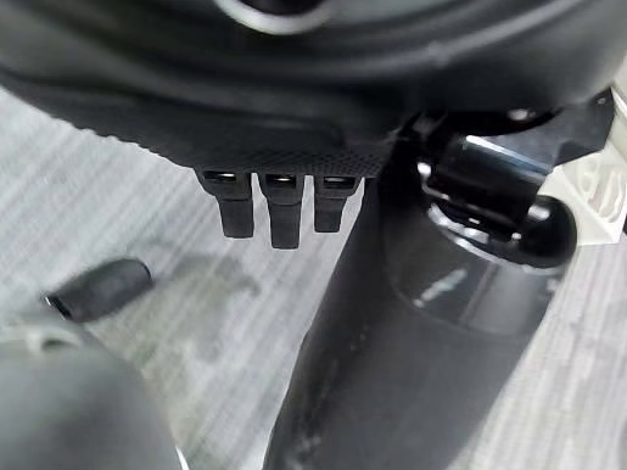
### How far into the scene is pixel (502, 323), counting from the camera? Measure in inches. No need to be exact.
Somewhere near 3 in.

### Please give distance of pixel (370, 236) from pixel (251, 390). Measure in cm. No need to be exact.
63 cm

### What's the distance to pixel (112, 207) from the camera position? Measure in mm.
Somewhere near 576 mm.

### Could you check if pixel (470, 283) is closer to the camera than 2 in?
no

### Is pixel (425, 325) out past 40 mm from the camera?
yes

